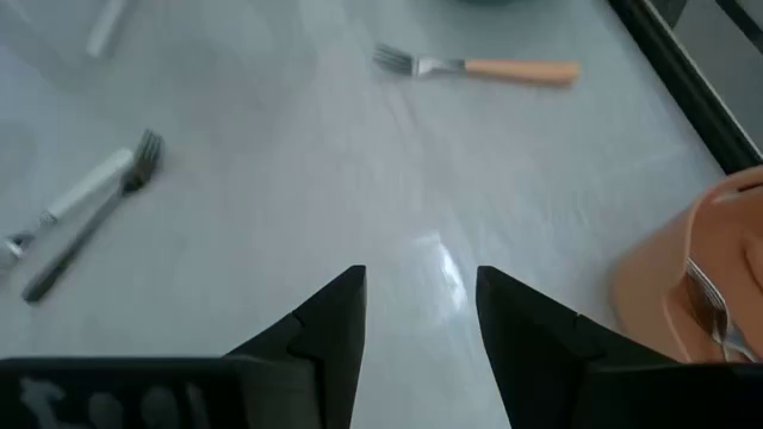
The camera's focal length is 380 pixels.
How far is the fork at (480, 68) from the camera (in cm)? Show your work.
True size ≈ 20.5 cm
Opposite edges: (373, 58), (575, 77)
Size in the image = sqrt((575 - 373)^2 + (77 - 58)^2) = 203 px
Depth = focal length * true size / size in the image = 380 * 20.5 / 203 = 38.4 cm
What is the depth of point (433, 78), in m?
0.39
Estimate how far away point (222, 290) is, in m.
0.33
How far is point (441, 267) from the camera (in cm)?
33.1
